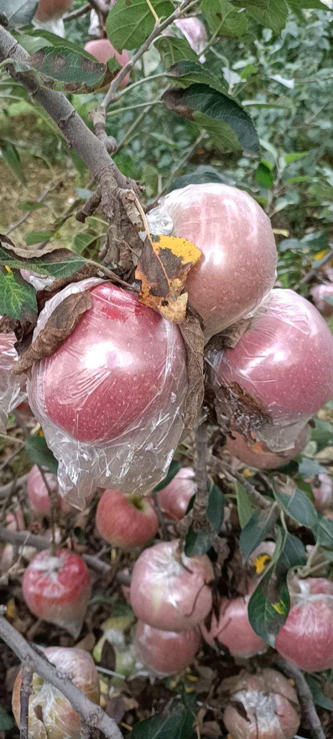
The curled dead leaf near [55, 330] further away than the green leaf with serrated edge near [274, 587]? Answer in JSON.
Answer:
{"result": false}
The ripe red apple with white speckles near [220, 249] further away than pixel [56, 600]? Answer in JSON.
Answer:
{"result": false}
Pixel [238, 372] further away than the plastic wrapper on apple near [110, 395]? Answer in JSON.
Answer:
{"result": true}
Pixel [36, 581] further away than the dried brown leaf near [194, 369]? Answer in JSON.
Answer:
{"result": true}
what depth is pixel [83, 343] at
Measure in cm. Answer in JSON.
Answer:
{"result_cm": 33.2}
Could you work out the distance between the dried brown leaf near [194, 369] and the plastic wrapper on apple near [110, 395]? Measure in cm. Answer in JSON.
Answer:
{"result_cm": 4.8}
